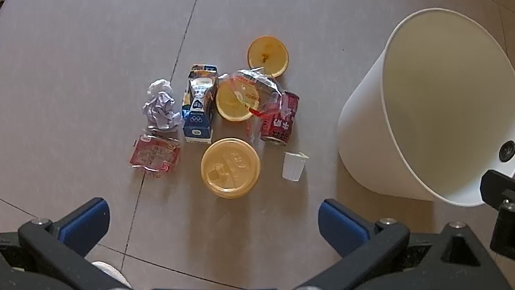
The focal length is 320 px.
Locate a red wrapper with one point.
Answer:
(155, 157)
Can you see a yellow cup lid?
Answer:
yes
Point to a small white cup, then give the depth in millimetres.
Answer:
(294, 166), 533 mm
